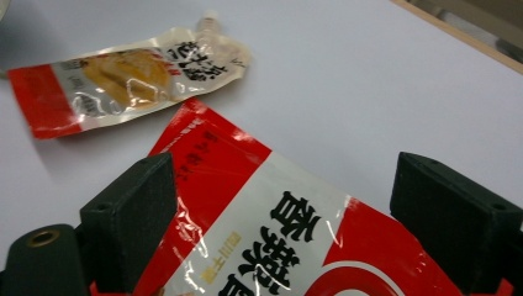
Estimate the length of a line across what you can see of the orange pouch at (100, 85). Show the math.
Actual size ≈ 15.7 cm
Endpoints: (21, 108), (244, 46)
Apparent size = √((244 - 21)² + (108 - 46)²) = 231 px
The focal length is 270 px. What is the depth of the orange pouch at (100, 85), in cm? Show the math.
Depth = focal length · actual size / apparent size = 270 · 15.7 / 231 = 18.4 cm
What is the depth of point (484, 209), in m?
0.06
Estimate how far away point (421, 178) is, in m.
0.09
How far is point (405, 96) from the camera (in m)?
0.24
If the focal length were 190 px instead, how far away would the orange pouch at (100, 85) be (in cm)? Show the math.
Depth = focal length · actual size / apparent size = 190 · 15.7 / 231 = 12.9 cm
